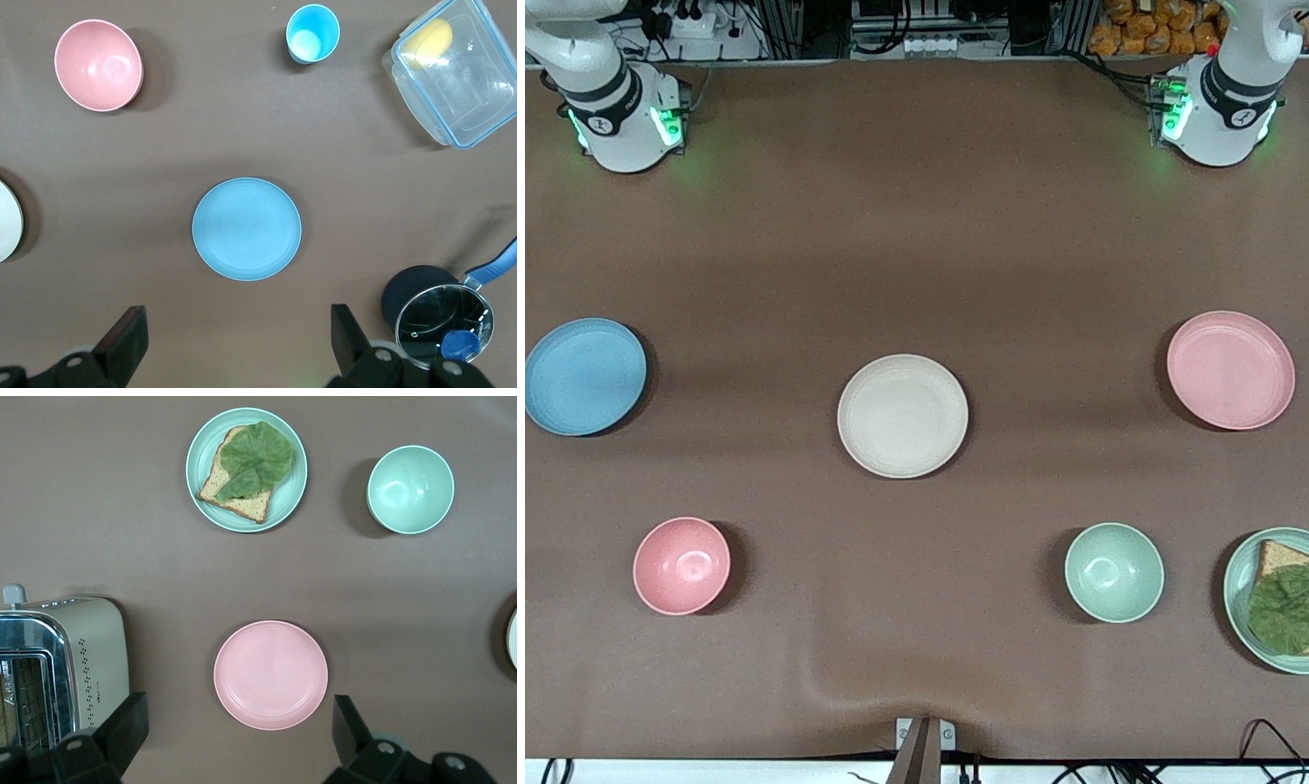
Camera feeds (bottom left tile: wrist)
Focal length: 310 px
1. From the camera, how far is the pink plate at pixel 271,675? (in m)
Close to 0.566 metres.
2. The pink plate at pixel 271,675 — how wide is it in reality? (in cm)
I'd put it at 20.2 centimetres.
